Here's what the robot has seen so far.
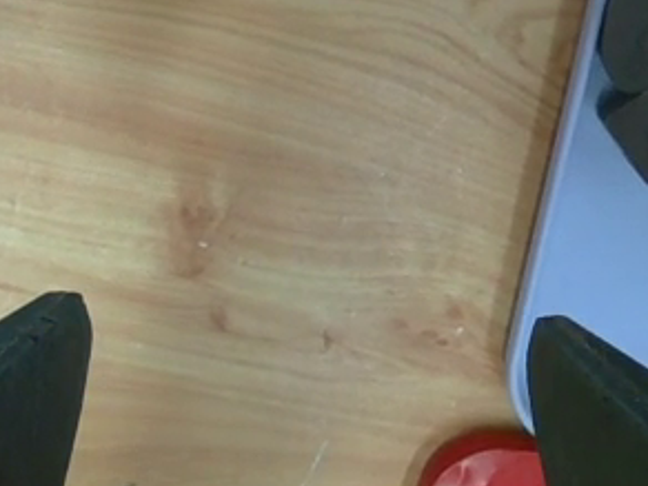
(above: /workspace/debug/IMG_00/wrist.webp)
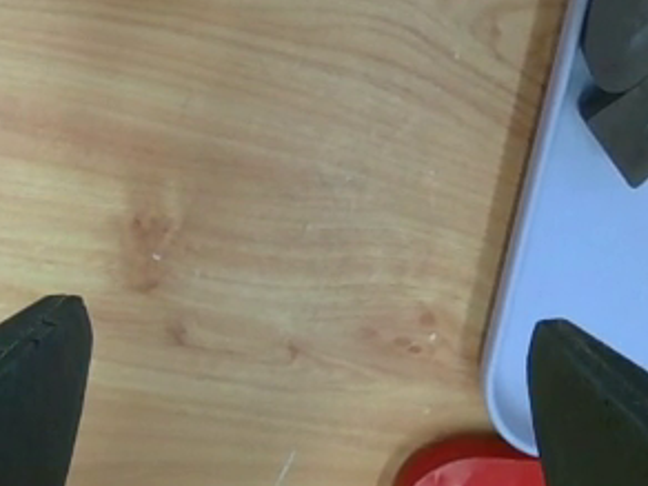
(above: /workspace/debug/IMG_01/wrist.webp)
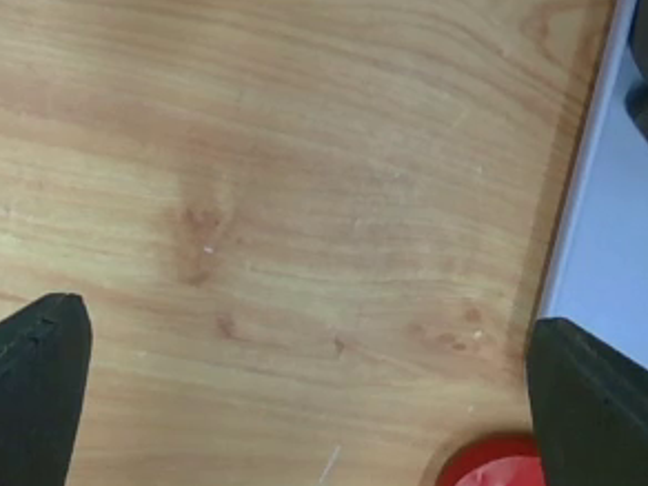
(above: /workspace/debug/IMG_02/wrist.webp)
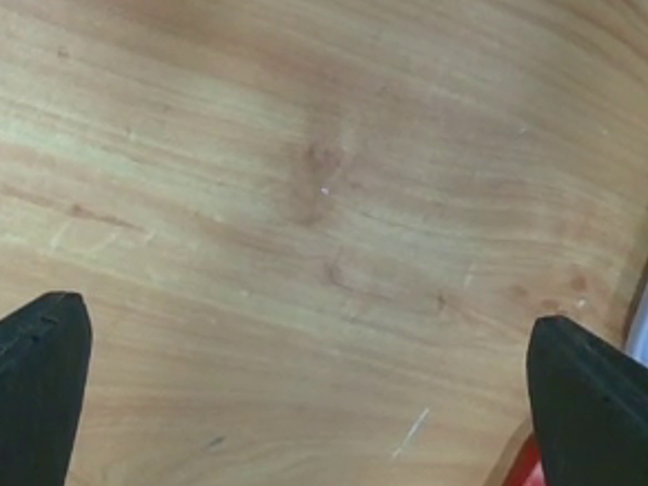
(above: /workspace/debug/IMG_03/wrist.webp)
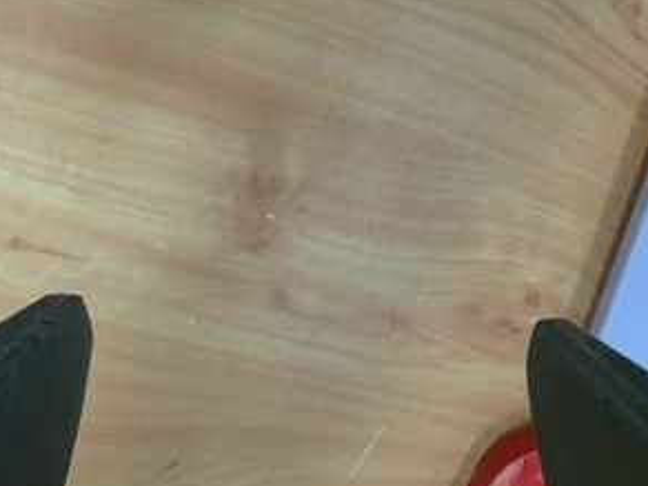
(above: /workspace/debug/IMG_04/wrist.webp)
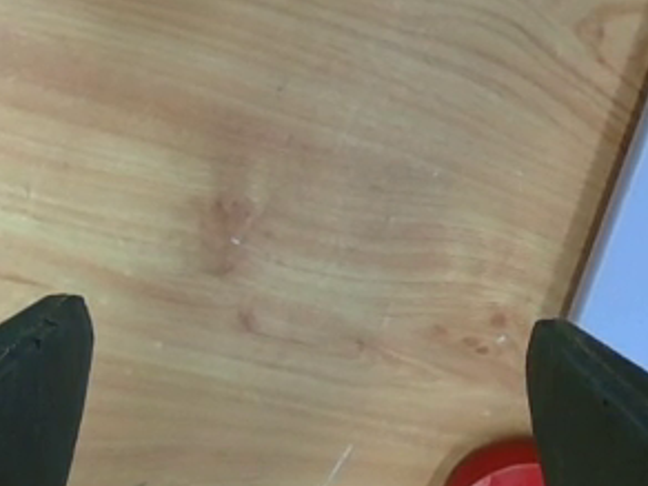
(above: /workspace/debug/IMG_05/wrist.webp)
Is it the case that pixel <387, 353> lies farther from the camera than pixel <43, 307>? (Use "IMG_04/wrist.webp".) yes
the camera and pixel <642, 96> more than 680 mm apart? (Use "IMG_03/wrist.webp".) no
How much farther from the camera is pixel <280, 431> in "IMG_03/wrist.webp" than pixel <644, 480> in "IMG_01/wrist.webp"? 212 mm
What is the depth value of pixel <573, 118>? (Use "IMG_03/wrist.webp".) about 278 mm
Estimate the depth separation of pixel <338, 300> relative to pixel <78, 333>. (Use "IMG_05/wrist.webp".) about 141 mm
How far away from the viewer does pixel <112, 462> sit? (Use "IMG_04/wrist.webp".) about 300 mm
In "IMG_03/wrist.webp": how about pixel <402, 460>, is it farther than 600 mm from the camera no
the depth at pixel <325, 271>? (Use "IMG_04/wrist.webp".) about 282 mm
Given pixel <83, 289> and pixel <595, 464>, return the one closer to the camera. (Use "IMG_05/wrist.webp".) pixel <595, 464>
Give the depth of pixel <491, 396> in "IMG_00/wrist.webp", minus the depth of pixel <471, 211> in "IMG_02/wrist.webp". 45 mm
